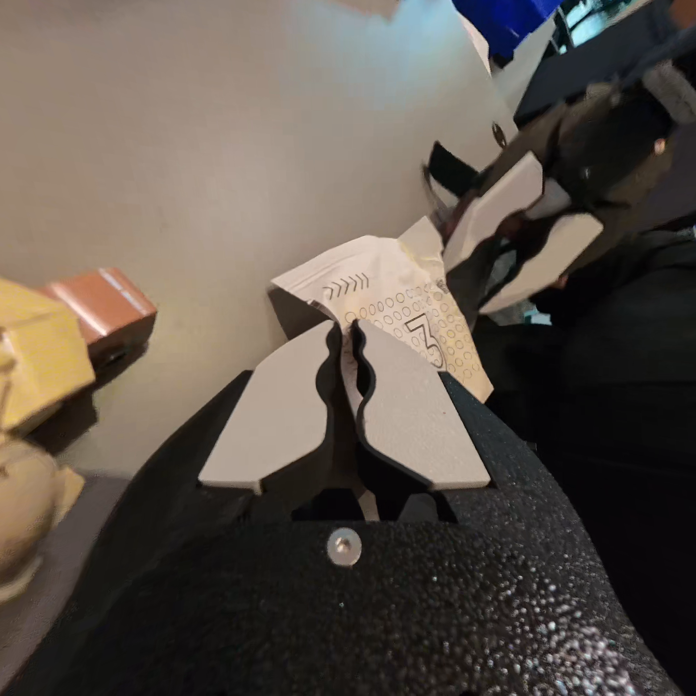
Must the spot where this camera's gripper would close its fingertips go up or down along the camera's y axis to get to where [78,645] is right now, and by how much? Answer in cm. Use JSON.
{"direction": "down", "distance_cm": 5.3}

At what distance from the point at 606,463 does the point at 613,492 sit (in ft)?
0.059

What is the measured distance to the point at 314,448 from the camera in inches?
2.74

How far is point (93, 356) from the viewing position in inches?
3.17

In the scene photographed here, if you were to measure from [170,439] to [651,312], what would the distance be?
362 mm

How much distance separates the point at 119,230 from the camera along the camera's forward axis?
0.116 m

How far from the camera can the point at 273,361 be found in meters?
0.099

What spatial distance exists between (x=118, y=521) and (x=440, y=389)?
0.081 meters

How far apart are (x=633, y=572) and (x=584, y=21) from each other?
4.355 m

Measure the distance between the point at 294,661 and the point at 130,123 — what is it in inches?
7.20

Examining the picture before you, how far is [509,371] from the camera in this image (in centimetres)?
26.4

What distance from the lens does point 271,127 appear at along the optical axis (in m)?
0.167

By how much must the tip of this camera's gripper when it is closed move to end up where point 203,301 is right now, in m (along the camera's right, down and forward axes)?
(-0.063, -0.010, -0.013)

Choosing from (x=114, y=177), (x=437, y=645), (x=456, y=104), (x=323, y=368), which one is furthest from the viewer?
(x=456, y=104)

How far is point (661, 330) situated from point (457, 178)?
20.4 centimetres

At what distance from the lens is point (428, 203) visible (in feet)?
0.817

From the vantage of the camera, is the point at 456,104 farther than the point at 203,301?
Yes

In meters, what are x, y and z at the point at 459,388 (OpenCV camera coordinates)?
(0.034, 0.012, 0.088)

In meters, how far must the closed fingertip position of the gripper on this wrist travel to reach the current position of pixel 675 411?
0.225

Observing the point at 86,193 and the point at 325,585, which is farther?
the point at 86,193

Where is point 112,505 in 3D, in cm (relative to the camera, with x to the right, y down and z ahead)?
(-8.2, 5.5, 10.1)

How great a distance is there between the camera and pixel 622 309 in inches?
10.48

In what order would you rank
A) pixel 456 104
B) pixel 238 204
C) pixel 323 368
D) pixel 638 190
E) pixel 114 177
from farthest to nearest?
pixel 456 104 > pixel 638 190 > pixel 238 204 > pixel 114 177 > pixel 323 368

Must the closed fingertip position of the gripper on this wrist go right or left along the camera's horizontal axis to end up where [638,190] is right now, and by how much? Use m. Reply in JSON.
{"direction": "right", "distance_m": 0.186}

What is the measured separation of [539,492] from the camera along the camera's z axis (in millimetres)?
61

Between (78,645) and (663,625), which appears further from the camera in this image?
(663,625)

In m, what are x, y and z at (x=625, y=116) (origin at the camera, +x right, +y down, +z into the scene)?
(0.169, -0.141, 0.178)
